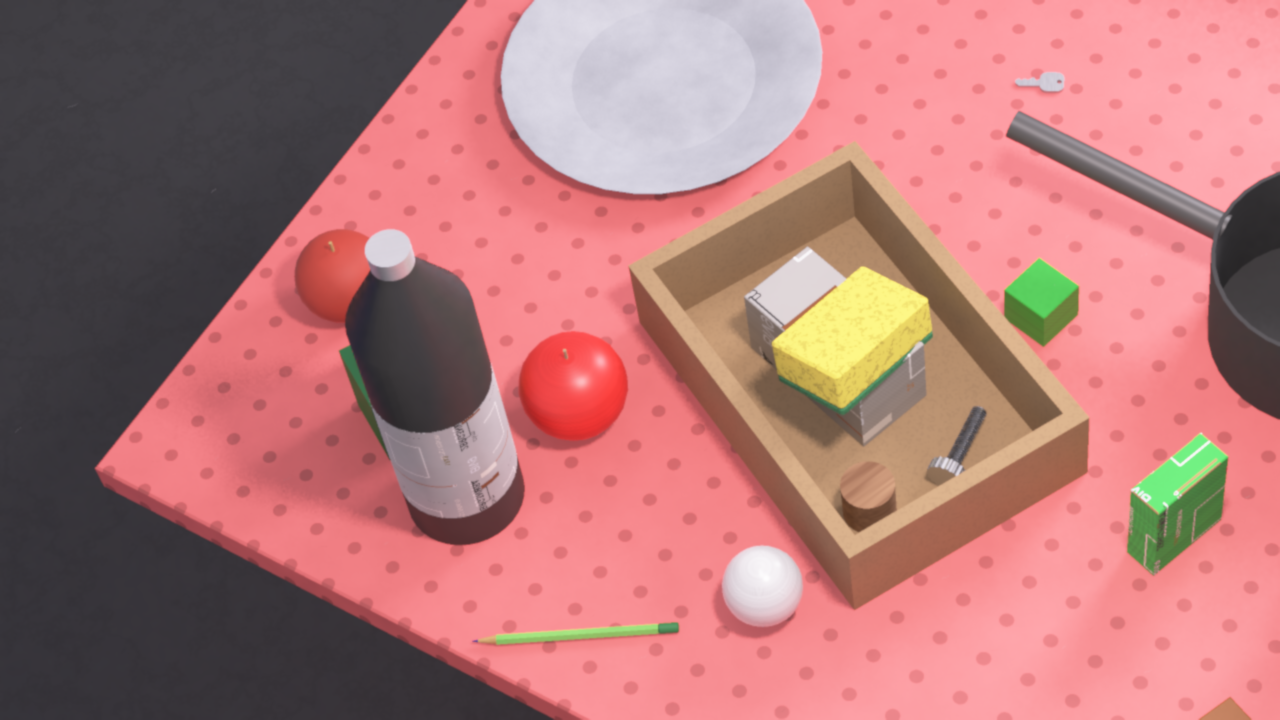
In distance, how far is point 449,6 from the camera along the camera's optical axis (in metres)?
3.359

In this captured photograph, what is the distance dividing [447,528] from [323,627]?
2.950 ft

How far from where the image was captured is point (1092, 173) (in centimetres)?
205.4

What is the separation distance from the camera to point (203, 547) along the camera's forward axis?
2981 millimetres

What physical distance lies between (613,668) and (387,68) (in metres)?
1.462

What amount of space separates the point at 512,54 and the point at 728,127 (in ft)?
0.621

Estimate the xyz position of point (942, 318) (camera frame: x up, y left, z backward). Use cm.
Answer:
(3.1, -22.6, -211.6)

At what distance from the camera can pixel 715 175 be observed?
2.198m

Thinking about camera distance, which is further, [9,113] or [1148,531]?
[9,113]

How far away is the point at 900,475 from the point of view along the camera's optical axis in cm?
205.2

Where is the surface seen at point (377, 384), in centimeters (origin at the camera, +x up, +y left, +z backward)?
(-1.6, 17.6, -189.9)

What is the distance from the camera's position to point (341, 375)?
2159 millimetres

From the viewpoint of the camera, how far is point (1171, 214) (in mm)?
2043

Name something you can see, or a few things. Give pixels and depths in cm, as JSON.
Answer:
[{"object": "cube", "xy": [1041, 302], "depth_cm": 207.7}, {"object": "pencil", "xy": [582, 633], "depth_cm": 200.4}]

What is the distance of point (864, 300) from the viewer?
2.025m

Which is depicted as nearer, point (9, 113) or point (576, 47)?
point (576, 47)

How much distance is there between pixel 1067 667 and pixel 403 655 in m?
1.075

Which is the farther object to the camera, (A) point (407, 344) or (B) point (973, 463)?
(B) point (973, 463)
